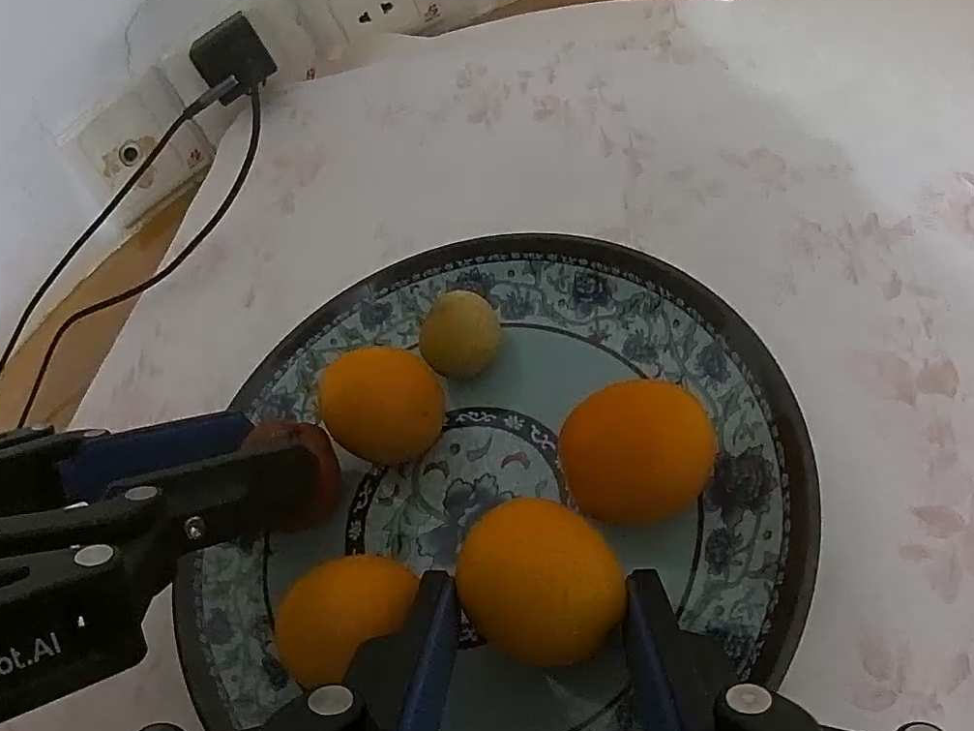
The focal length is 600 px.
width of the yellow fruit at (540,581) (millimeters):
33
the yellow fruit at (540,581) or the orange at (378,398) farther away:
orange
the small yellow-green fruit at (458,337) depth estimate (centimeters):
16
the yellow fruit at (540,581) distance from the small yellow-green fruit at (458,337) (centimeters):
8
